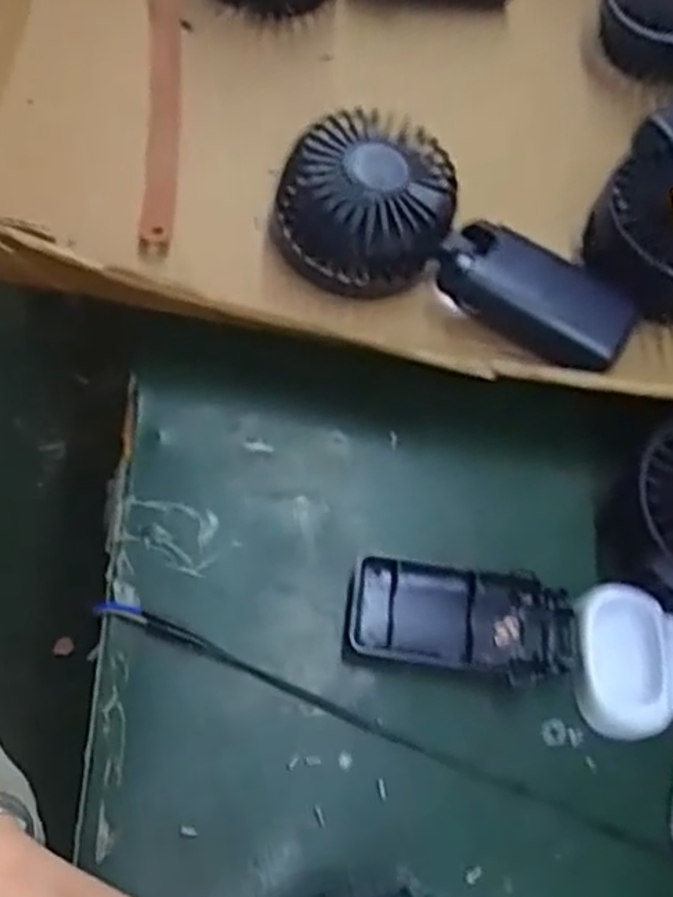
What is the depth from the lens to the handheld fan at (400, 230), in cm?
42.0
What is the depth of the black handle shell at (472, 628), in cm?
37.6
